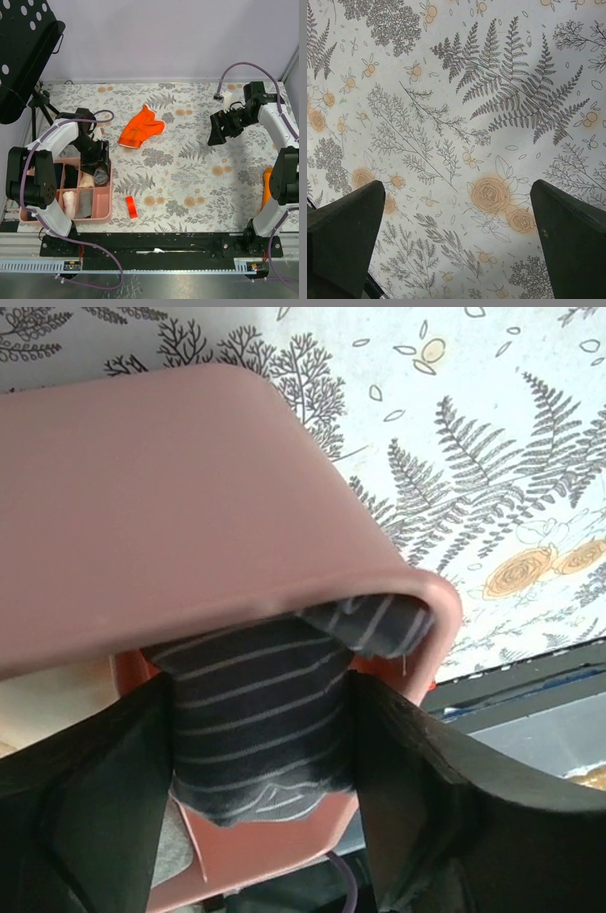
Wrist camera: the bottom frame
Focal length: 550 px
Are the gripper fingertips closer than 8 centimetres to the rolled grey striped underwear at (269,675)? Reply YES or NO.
YES
